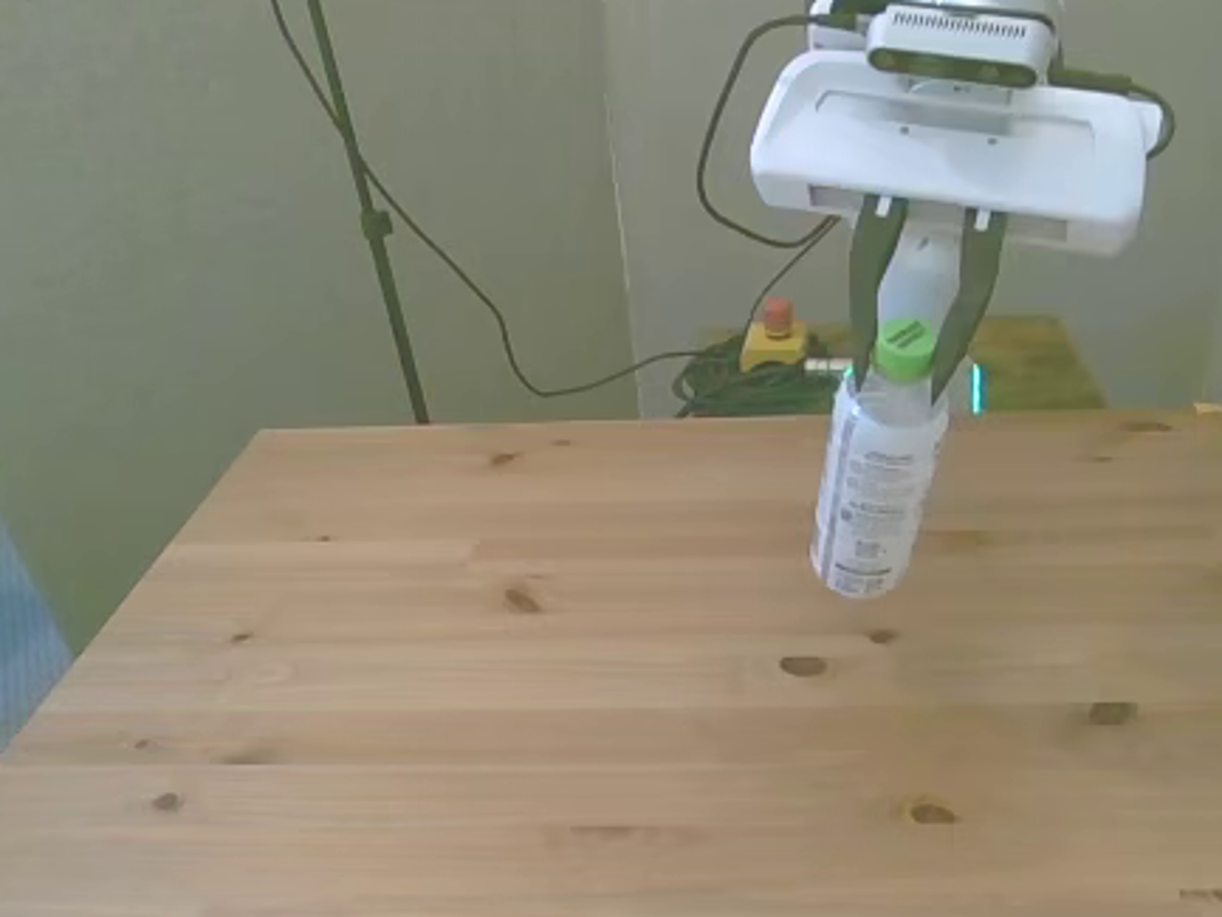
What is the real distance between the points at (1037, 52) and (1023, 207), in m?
0.083
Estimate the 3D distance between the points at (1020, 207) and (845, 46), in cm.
12.5
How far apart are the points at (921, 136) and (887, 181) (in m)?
0.030
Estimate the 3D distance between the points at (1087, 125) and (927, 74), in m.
0.085
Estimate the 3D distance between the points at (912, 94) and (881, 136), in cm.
2.6
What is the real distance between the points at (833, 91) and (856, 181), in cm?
5.4
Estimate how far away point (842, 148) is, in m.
0.570
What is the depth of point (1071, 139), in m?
0.553
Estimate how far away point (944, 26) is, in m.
0.551
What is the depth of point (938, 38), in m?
0.551
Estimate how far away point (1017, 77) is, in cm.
55.7
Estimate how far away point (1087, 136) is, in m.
0.552
